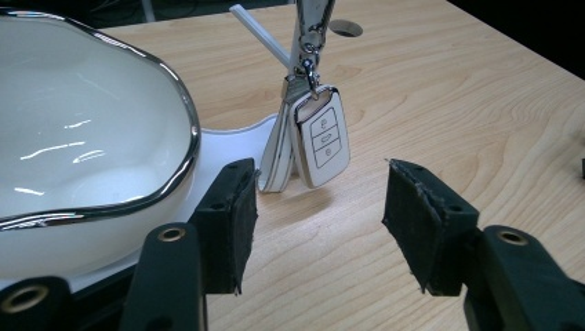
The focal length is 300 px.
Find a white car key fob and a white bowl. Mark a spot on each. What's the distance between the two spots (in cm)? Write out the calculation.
White car key fob: pixel (319, 141), depth ≈ 19.6 cm
White bowl: pixel (100, 138), depth ≈ 19.5 cm
Offset across the image ≈ 14.4 cm
Depth offset = 19.6 − 19.5 = 0.1 cm
Straight-line distance = √(offset across the image² + depth offset²) = √(14.4² + 0.1²) = 14.4 cm
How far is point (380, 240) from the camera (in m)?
0.22
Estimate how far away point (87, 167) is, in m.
0.20
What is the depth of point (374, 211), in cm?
23.4
